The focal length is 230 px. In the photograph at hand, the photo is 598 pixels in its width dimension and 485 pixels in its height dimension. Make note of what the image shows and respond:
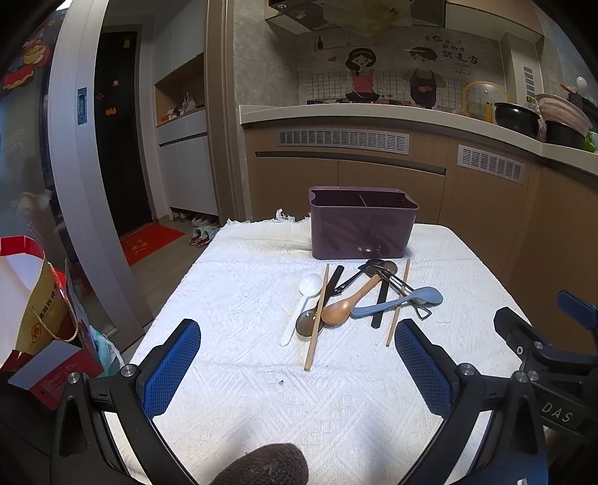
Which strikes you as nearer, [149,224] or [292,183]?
[292,183]

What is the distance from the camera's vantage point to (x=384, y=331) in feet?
0.884

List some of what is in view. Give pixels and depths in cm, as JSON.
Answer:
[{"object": "white spoon", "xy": [304, 299], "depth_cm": 32.6}, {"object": "purple holder", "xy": [363, 231], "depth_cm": 38.3}, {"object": "blue spoon", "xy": [400, 303], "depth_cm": 29.8}, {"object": "grey spoon", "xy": [307, 322], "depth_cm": 28.0}, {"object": "wooden spoon", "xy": [349, 303], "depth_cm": 30.9}]

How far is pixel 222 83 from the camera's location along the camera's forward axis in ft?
2.768

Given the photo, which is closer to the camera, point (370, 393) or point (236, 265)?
point (370, 393)

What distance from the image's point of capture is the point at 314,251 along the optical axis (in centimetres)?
41.8

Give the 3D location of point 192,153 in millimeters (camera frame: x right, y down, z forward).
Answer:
(-831, -800, 1566)

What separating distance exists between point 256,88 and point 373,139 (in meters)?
0.743

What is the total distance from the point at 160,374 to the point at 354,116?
3.098 feet

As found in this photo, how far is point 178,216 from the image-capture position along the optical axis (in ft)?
6.867

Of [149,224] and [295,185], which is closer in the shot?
[295,185]

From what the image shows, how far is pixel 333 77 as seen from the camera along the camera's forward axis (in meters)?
1.191

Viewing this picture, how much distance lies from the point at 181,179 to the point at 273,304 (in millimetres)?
1924

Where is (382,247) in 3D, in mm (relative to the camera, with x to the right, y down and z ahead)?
(156, -11, 402)

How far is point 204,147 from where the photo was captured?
1472 mm

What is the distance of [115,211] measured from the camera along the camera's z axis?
1.714m

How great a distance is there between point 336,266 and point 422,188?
2.075 ft

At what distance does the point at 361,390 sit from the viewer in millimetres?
201
